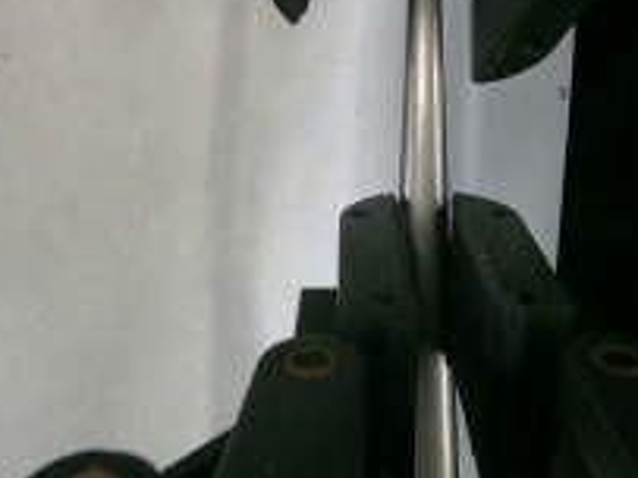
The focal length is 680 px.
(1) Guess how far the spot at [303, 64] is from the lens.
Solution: 16.6 centimetres
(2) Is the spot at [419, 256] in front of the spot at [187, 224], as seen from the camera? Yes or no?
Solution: yes
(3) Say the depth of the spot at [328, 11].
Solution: 16.6 centimetres
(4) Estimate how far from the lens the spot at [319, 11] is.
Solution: 16.6 centimetres
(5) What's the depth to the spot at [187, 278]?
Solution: 16.6 centimetres
